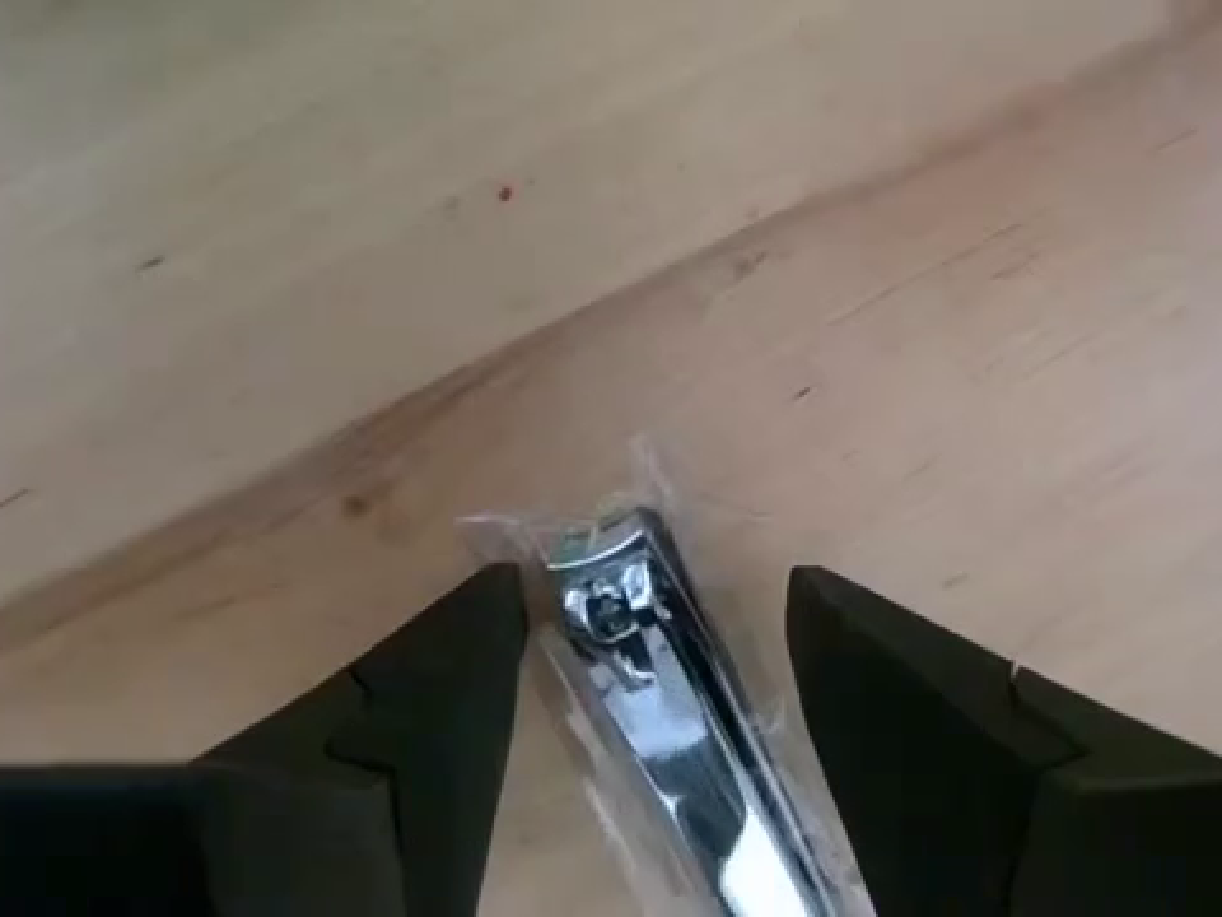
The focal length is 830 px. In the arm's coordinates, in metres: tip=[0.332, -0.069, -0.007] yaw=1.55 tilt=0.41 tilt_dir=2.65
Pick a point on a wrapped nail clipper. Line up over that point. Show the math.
Wrapped nail clipper: pixel (650, 689)
Where the gripper would land: (658, 610)
Error right in the picture: about -0.002 m
Error up in the picture: about -0.010 m
Picture right, in the arm's axes = (cos(yaw), sin(yaw)) = (cos(1.55), sin(1.55)) = (0.021, 1.000)
Picture up, in the arm's axes = (-sin(yaw), cos(yaw)) = (-1.000, 0.021)
Move = error right * picture right + error up * picture up = -0.002 * (0.021, 1.000) + (-0.010) * (-1.000, 0.021) = (0.010, -0.002) m
Goal = tip + move = (0.332, -0.069) + (0.010, -0.002) = (0.342, -0.071) m
Length of the move = sqrt(0.010^2 + (-0.002)^2) = 0.010 m
Lined up before the move (within 0.02 m)? 0.010 < 0.02, so yes
